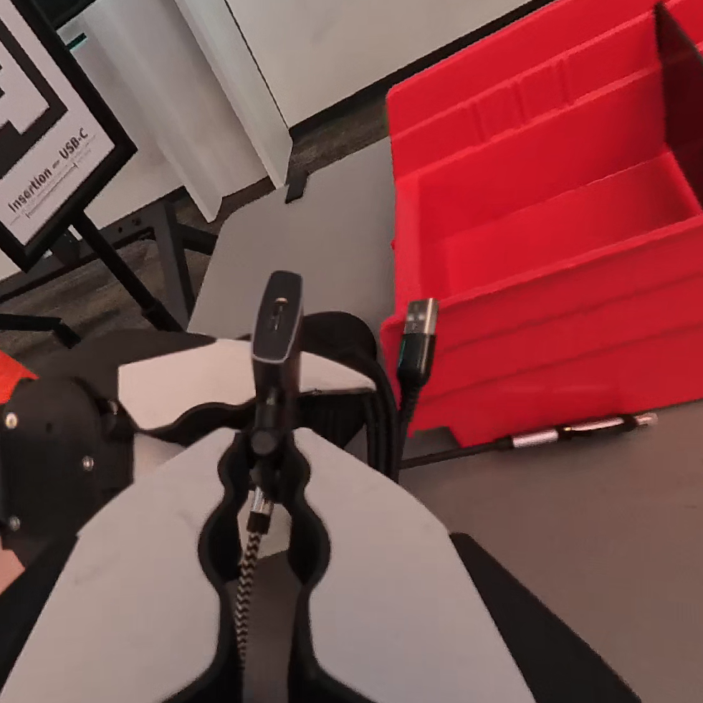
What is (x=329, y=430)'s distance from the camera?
20.1cm

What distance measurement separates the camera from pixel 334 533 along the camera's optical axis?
9.1 cm

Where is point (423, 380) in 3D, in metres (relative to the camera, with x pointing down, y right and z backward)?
(0.011, 0.021, -0.187)

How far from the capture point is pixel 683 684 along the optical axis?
0.194m

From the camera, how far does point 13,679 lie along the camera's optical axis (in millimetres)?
59

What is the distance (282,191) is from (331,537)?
1.896 ft

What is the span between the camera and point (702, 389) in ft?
0.865

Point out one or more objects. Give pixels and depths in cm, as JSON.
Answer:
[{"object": "black plug", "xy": [265, 423], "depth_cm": 12.9}]

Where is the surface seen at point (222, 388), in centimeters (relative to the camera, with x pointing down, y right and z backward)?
(1.4, -4.4, -19.0)

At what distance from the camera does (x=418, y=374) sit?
18.3 cm

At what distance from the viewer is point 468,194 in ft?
1.368

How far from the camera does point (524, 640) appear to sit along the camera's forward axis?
74 millimetres
